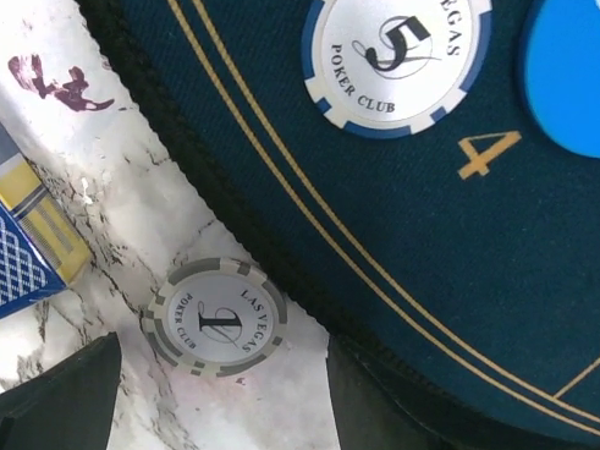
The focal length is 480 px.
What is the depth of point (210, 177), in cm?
12.3
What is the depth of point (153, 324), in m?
0.151
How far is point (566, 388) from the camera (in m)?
0.153
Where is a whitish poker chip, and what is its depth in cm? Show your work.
Location: (392, 54)
Endpoints: (303, 62), (482, 62)
Size in the image = 482 - 303 = 179 px
Real size ≈ 3.9 cm
Depth = focal length × real size / size in the image = 480 × 3.9 / 179 = 10.5 cm
